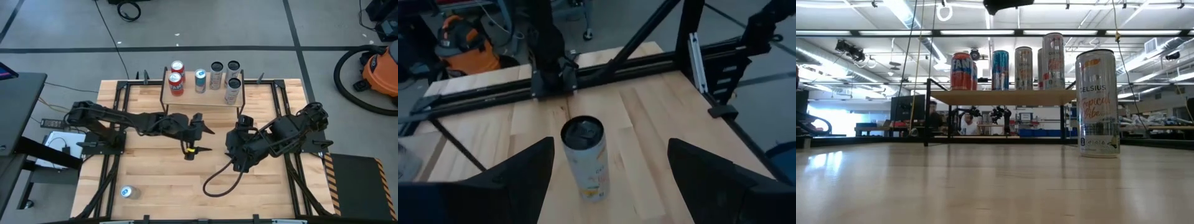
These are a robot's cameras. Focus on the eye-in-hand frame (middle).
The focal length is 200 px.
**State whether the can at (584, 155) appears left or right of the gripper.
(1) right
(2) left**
(2)

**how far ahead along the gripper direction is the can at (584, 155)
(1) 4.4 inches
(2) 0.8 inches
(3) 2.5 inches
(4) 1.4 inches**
(1)

